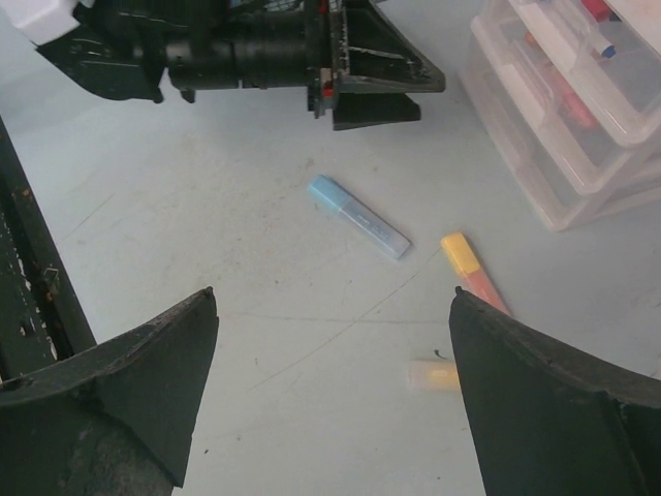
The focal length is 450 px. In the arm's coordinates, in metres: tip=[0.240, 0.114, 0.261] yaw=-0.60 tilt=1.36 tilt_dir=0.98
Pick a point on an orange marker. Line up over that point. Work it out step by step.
Orange marker: pixel (463, 258)
Spot straight below the gripper: (340, 404)
Error right in the picture ≈ 0.113 m
Error up in the picture ≈ 0.126 m
Picture right, in the arm's axes = (cos(yaw), sin(yaw)) = (cos(-0.60), sin(-0.60)) = (0.825, -0.565)
Picture up, in the arm's axes = (-sin(yaw), cos(yaw)) = (0.565, 0.825)
Move = error right * picture right + error up * picture up = 0.113 * (0.825, -0.565) + 0.126 * (0.565, 0.825) = (0.164, 0.040) m
Target = tip + move = (0.240, 0.114) + (0.164, 0.040) = (0.404, 0.154) m
Distance to move = sqrt(0.164^2 + 0.040^2) = 0.169 m
Lined up already (within 0.02 m)? 0.169 >= 0.02, so no
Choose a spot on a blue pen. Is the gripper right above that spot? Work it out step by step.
Blue pen: pixel (325, 190)
Spot straight below the gripper: (340, 404)
Error right in the picture ≈ -0.015 m
Error up in the picture ≈ 0.201 m
Picture right, in the arm's axes = (cos(yaw), sin(yaw)) = (cos(-0.60), sin(-0.60)) = (0.825, -0.565)
Picture up, in the arm's axes = (-sin(yaw), cos(yaw)) = (0.565, 0.825)
Move = error right * picture right + error up * picture up = -0.015 * (0.825, -0.565) + 0.201 * (0.565, 0.825) = (0.101, 0.174) m
Target = tip + move = (0.240, 0.114) + (0.101, 0.174) = (0.341, 0.288) m
Distance to move = sqrt(0.101^2 + 0.174^2) = 0.201 m
Lined up (within 0.02 m)? 0.201 >= 0.02, so no
